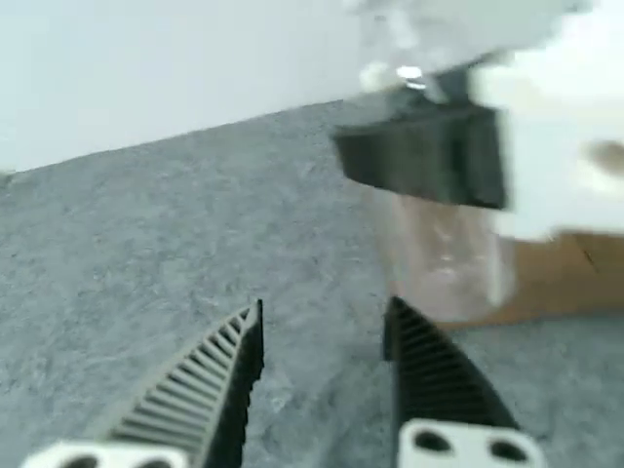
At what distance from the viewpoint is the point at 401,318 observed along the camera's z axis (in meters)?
0.12

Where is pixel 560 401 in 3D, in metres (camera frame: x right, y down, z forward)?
(0.145, 0.096, 0.257)

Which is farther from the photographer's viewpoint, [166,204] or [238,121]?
[238,121]

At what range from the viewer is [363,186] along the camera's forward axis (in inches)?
15.70

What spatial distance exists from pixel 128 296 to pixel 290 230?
5.34 inches

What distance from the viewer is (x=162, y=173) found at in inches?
17.26

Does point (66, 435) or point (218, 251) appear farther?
point (218, 251)

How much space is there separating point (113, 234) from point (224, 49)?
211mm

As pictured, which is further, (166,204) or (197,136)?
(197,136)

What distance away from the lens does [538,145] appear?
3.42 inches

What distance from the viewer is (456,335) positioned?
0.29 meters

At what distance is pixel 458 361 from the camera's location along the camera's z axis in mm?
98

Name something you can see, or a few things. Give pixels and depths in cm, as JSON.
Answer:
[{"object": "grey table", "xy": [117, 253], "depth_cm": 36.8}]

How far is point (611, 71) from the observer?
78 mm

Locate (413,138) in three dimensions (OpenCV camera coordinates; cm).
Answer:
(2.5, -2.4, 10.8)

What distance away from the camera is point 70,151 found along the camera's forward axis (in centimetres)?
46.5

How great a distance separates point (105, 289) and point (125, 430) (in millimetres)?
293

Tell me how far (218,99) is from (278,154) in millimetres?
97
